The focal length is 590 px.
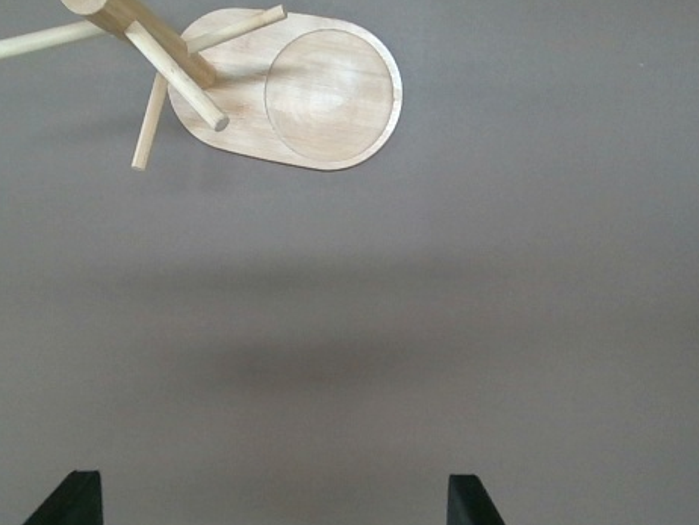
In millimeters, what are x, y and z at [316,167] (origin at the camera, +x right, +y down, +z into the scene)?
(-32, -91, 560)

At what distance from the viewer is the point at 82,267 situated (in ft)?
1.847

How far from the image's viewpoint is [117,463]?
1.969 ft

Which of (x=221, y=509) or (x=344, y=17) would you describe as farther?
(x=221, y=509)

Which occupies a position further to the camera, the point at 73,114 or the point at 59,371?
the point at 59,371

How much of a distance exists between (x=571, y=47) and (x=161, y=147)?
396 mm

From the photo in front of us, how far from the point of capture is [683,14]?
21.96 inches

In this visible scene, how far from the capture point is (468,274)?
588 millimetres

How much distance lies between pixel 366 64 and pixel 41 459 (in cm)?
52.0

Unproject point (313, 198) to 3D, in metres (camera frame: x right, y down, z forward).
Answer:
(-0.035, -0.061, 0.566)

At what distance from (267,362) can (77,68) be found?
0.335 m

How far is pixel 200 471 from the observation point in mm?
607

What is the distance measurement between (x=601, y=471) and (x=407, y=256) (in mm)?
314

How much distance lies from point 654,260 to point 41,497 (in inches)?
26.69

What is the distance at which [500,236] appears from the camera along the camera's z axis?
1.914ft

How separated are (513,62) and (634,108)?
12.5 centimetres

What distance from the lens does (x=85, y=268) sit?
0.564 meters

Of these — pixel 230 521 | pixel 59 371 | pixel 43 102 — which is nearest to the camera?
pixel 43 102

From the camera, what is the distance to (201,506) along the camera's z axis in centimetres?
61.4

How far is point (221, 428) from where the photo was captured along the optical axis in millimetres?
601

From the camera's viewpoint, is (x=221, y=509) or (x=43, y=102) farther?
(x=221, y=509)

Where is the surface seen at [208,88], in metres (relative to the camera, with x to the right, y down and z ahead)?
(-0.133, -0.163, 0.541)

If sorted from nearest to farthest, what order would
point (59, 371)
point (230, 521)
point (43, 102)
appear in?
point (43, 102) < point (59, 371) < point (230, 521)
